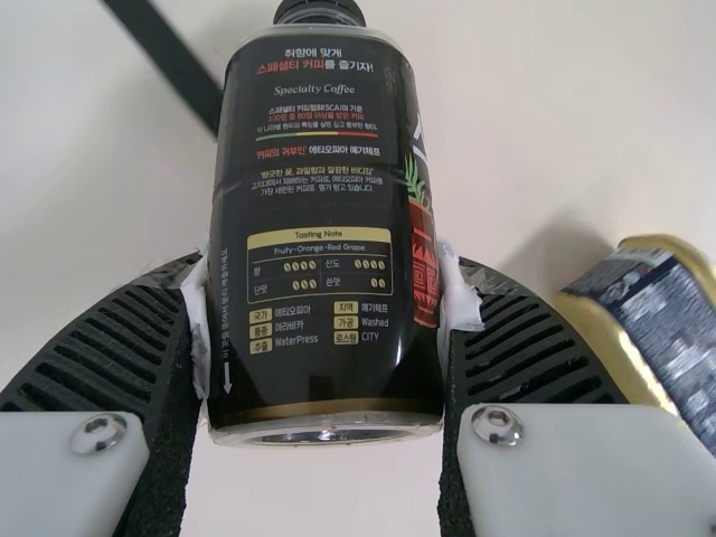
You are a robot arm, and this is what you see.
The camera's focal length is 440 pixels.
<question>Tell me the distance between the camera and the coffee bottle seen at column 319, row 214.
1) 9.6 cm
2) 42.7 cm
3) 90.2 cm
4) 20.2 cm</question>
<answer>1</answer>
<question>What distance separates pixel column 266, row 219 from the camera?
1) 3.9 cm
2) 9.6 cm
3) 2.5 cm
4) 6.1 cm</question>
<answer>2</answer>
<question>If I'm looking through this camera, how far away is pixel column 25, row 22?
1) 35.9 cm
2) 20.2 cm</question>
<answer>2</answer>
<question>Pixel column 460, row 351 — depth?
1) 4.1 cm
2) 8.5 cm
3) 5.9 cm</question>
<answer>2</answer>
